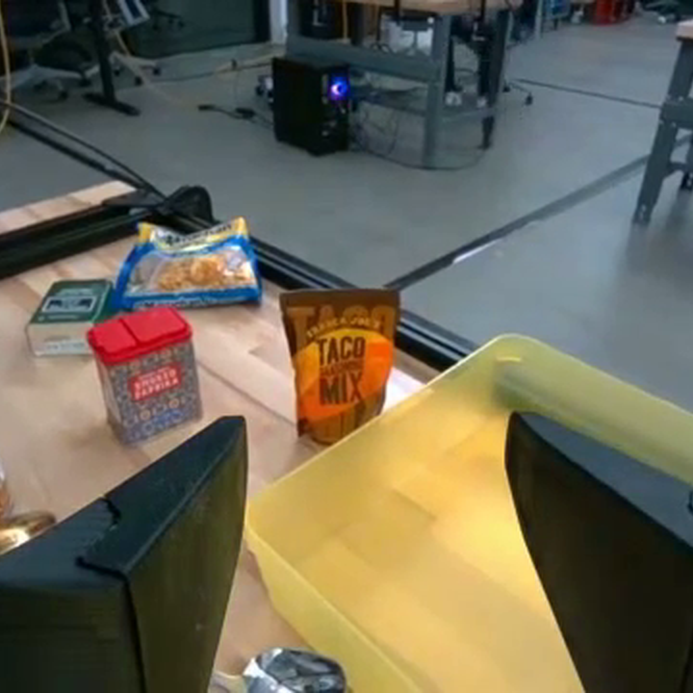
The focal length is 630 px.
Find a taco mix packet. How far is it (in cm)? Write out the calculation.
Location: (341, 320)
Endpoints: (293, 366), (391, 366)
Apparent size = 391 − 293 = 98 px
Real size ≈ 6.9 cm
Distance from the camera = focal length × real size ÷ apparent size = 630 × 6.9 ÷ 98 = 44.4 cm
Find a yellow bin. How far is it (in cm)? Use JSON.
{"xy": [387, 547], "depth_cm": 38.4}
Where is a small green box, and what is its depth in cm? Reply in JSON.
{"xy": [76, 305], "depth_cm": 56.1}
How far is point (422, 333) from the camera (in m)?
0.549
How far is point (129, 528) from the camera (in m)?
0.067
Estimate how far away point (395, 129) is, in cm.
368.2
